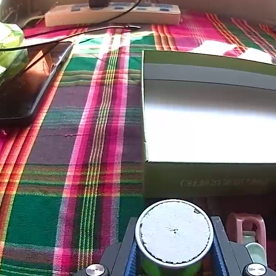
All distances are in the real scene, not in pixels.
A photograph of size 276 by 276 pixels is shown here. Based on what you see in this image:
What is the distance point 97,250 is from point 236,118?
0.537 ft

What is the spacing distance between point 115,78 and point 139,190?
13.9 cm

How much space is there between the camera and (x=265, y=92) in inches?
9.60

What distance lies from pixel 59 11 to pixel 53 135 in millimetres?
327

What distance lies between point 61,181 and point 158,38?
0.267 m

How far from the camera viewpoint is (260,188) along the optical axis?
14.1 centimetres

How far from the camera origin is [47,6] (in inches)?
20.22

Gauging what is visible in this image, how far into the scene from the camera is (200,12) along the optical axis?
502 millimetres

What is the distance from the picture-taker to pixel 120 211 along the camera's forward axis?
5.65 inches

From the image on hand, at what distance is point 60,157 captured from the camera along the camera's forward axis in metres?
0.174

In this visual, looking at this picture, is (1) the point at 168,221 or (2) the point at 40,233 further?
(2) the point at 40,233

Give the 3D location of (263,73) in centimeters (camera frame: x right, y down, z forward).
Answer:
(13.7, -7.5, 23.6)

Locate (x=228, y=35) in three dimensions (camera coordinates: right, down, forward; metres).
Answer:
(0.158, -0.193, 0.392)

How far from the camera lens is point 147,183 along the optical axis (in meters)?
0.137

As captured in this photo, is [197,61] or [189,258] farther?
[197,61]

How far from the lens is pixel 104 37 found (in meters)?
0.346

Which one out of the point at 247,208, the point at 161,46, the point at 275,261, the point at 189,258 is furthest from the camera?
the point at 161,46

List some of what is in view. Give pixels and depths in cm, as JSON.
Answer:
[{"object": "open green-and-white box", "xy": [252, 120], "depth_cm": 20.8}, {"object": "phone", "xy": [18, 89], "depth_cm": 22.6}]
